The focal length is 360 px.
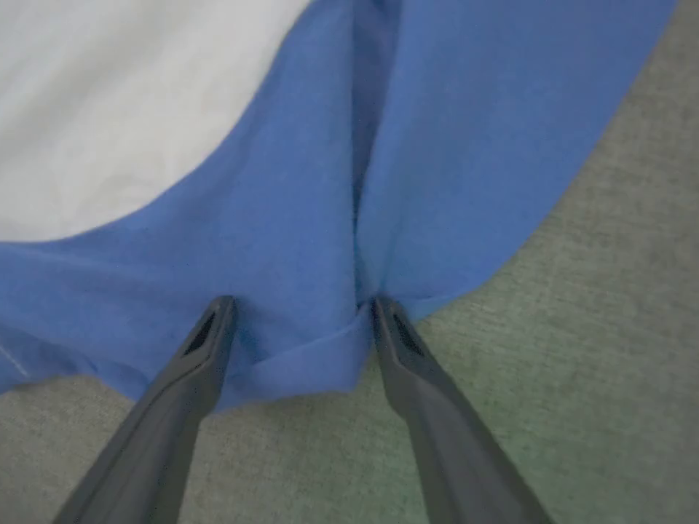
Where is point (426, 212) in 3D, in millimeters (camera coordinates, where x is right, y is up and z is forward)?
(20, 13, 97)

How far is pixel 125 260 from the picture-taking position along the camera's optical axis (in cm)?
9.9

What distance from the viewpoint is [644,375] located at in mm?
98

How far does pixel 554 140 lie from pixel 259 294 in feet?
0.28

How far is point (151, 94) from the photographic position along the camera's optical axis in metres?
0.10

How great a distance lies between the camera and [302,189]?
0.10 meters

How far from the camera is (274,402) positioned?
4.02 inches

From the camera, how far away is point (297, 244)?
3.77 inches

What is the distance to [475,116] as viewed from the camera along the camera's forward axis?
0.315ft

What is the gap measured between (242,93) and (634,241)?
0.366 feet

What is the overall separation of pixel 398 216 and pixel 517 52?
0.165 ft

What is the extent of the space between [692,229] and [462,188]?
6.0cm

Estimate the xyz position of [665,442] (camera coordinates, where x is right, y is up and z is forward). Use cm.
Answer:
(7.9, -4.5, 9.7)

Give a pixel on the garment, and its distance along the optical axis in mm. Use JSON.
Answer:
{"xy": [290, 218], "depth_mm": 96}

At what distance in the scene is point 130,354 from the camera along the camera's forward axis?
0.10 metres
